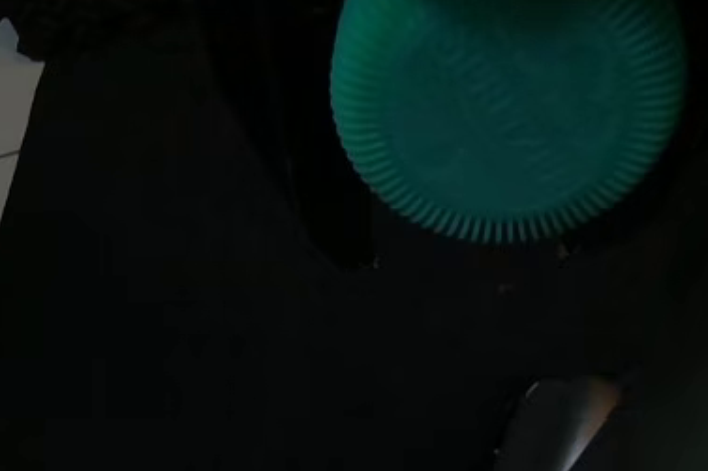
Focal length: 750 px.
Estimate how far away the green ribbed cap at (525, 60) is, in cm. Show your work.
Actual size ~ 3.2 cm
Endpoints: (333, 60), (686, 60)
Apparent size = 686 - 333 = 353 px
Distance from the camera = focal length * actual size / apparent size = 750 * 3.2 / 353 = 6.8 cm
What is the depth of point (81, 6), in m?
0.734
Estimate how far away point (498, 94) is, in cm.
6.9
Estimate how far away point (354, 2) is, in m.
0.066
